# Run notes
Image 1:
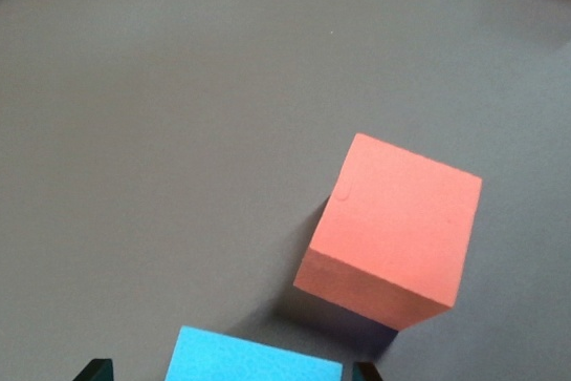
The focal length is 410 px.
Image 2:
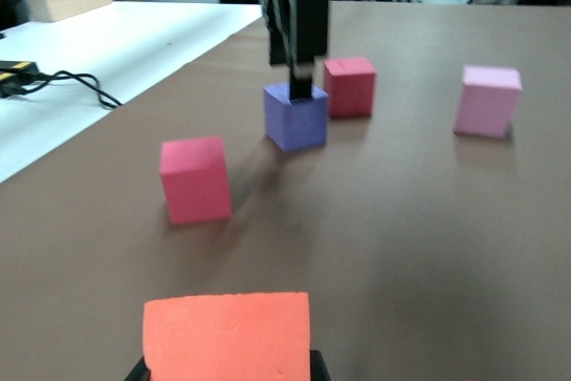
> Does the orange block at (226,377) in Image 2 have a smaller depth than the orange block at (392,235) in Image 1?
yes
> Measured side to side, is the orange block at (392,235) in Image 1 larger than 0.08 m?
no
